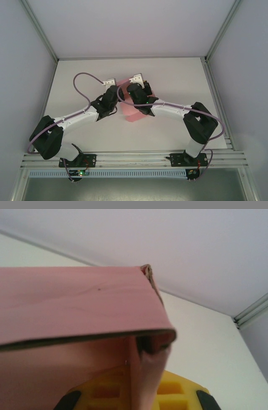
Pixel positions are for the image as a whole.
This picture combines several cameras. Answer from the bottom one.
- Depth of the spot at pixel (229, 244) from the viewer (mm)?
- The spot at pixel (229, 244) is at a depth of 439 mm.
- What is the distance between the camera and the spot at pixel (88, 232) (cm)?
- The z-distance from the camera to the spot at pixel (88, 232) is 41.4 cm.
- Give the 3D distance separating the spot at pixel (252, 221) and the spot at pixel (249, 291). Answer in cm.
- A string stretched from the spot at pixel (252, 221) to the spot at pixel (249, 291) would measure 25.0 cm.
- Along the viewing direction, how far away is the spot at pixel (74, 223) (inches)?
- Measured from the camera, the spot at pixel (74, 223) is 15.7 in away.
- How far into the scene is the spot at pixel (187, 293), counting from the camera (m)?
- The depth of the spot at pixel (187, 293) is 0.561 m.
